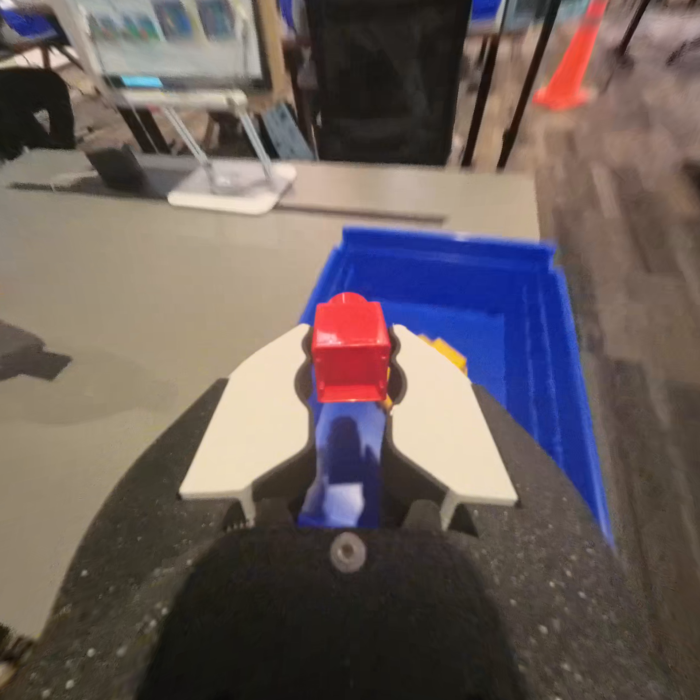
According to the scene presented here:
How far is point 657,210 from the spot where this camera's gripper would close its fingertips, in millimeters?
2280

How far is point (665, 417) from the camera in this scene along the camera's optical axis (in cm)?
98.7

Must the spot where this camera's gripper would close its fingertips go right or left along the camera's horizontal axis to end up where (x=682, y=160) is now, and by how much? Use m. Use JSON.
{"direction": "right", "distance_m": 2.031}

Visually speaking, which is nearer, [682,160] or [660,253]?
[660,253]

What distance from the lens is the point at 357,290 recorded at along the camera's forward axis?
1.258ft

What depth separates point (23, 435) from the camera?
1.076 feet

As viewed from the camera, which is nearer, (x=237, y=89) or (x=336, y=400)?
(x=336, y=400)

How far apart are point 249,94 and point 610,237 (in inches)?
71.13

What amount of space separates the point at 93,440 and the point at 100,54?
0.55m

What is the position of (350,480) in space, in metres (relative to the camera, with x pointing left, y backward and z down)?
(-0.001, -0.274, 0.122)

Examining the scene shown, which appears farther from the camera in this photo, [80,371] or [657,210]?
[657,210]

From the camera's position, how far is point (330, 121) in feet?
3.53

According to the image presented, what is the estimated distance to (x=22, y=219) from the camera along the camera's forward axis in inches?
23.00

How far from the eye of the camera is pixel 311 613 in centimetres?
4.3

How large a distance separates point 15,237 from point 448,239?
77.3cm

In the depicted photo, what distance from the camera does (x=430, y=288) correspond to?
0.35 m

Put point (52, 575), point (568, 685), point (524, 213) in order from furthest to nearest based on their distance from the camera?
point (524, 213)
point (52, 575)
point (568, 685)

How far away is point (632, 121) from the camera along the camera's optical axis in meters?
2.12

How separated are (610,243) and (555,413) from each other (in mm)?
1776

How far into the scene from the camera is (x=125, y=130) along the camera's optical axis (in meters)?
2.86

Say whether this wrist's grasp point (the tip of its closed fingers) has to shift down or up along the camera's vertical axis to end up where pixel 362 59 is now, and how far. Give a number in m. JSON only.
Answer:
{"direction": "up", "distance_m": 0.900}

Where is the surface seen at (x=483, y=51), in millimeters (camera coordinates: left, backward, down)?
(-1342, -2942, -2989)

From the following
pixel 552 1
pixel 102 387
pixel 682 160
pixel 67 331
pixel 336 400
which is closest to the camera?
pixel 336 400

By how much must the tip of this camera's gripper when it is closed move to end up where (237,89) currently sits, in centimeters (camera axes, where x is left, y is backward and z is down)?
(15.9, -27.1, -35.8)

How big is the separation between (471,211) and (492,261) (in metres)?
0.23

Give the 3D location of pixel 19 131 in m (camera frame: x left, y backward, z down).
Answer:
(1.988, -1.767, -1.317)

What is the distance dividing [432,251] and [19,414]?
0.51m
